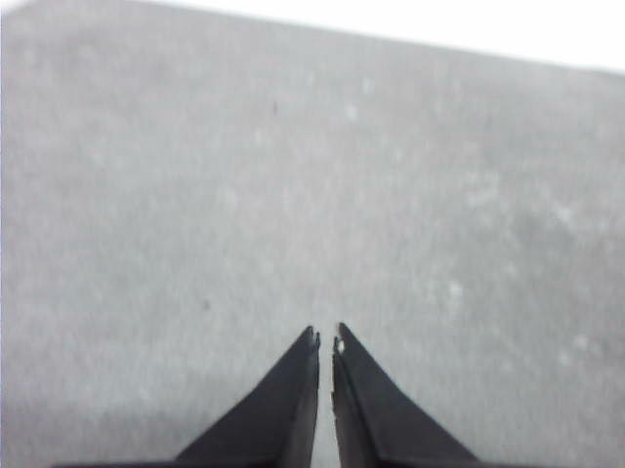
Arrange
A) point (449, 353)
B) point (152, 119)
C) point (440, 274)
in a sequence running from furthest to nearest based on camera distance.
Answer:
1. point (152, 119)
2. point (440, 274)
3. point (449, 353)

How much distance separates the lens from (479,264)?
307 mm

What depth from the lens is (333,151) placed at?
39.5cm

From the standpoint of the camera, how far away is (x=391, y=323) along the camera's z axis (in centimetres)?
25.8

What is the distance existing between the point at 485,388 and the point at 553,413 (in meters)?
0.035

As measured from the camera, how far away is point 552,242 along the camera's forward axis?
1.107 feet

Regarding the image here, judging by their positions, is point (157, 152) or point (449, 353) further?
point (157, 152)

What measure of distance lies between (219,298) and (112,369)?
0.064 metres

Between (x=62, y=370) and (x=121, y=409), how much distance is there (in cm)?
3.7

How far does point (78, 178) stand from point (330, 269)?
0.192 m

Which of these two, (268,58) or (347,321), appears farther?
(268,58)

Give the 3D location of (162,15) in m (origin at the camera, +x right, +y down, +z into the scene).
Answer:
(-0.221, -0.297, 0.607)

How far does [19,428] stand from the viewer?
187 mm

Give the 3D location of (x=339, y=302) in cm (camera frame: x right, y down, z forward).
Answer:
(0.8, 4.2, 26.4)

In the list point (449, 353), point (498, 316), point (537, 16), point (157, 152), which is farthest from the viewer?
point (537, 16)

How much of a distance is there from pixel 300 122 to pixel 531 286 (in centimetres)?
25.3

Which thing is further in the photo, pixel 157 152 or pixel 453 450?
pixel 157 152

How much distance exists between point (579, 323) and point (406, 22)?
52.6cm

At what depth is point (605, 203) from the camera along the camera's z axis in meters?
0.389

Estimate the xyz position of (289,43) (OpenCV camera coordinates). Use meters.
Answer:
(-0.047, -0.253, 0.592)

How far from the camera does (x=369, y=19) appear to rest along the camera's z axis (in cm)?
65.4

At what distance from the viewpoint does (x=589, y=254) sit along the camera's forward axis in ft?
1.087

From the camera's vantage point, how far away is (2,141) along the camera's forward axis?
0.338 meters
